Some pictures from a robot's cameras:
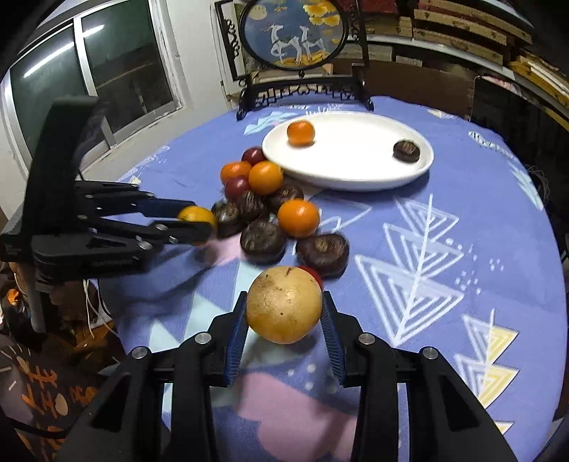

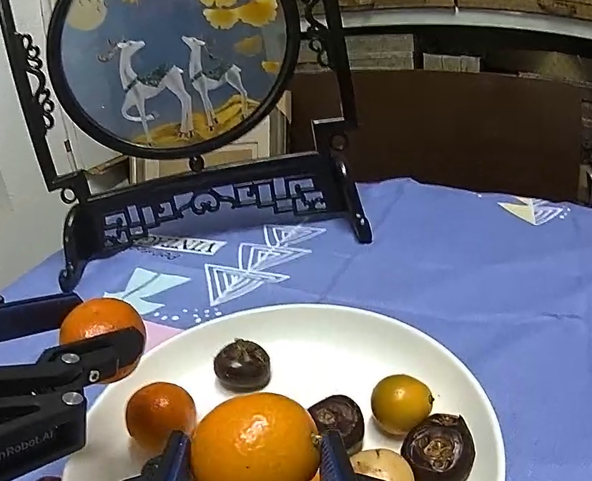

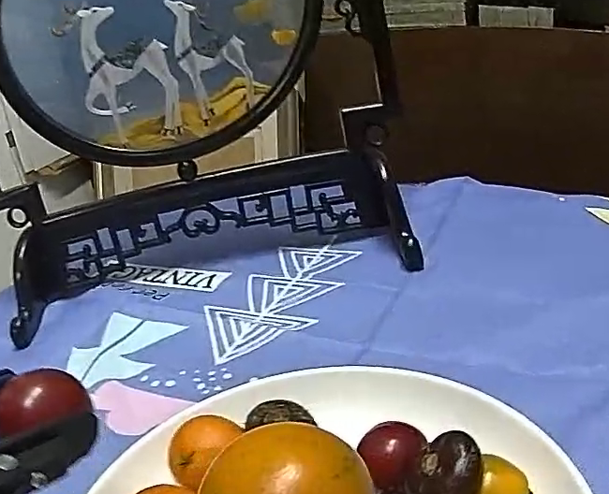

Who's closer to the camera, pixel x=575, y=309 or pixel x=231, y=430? Pixel x=231, y=430
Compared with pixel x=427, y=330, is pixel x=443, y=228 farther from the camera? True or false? True
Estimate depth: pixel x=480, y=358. About 37.4 cm
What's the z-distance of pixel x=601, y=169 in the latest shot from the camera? About 105.0 cm
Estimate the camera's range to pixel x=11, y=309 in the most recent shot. About 56.9 cm
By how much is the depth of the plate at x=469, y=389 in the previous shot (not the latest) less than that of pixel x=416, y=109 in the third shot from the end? 25.0 cm
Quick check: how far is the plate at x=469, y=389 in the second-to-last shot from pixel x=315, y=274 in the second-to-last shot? About 23.5 cm
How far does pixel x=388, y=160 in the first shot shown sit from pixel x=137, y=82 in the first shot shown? About 156.3 cm
